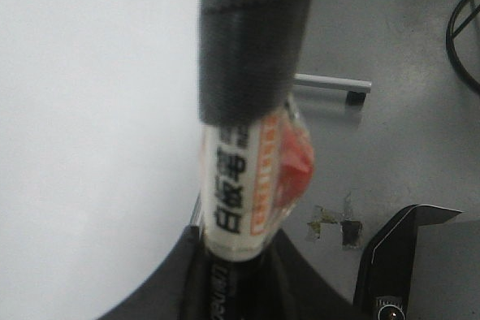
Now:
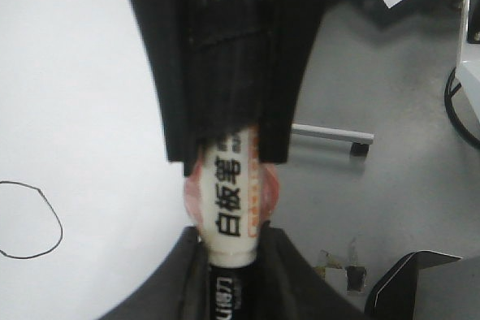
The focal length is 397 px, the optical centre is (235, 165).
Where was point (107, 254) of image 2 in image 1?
[82, 249]
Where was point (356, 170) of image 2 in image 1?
[352, 120]
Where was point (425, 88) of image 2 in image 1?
[426, 29]
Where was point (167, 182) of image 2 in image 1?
[149, 158]
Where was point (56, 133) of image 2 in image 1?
[4, 109]
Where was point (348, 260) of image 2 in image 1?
[343, 214]
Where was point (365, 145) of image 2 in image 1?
[362, 94]
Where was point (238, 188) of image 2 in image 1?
moved
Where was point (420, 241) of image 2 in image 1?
[417, 193]
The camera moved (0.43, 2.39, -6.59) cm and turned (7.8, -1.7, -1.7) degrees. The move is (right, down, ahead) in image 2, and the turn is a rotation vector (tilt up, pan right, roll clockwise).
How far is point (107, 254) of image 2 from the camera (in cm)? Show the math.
In image 1: (82, 249)
Lens distortion: small
Without the rotation = (82, 249) rotated by (-7.8, 1.7, 1.7) degrees = (87, 302)
Parallax in y = 302 − 254 = 48 px
Pixels from centre = 302 − 165 = 137 px
Depth = (focal length × move down − pixels from centre × move ahead) ÷ parallax = (397 × 2.39 − 137 × (-6.59)) ÷ 48 = (948.83 − (-902.83)) ÷ 48 = 1851.66 ÷ 48 = 38.6 cm
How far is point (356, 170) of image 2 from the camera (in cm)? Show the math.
In image 1: (352, 120)
Lens distortion: small
Without the rotation = (352, 120) rotated by (-7.8, 1.7, 1.7) degrees = (365, 178)
Parallax in x = 365 − 356 = 9 px, too small to triangulate
Depth ≈ 123.7 cm
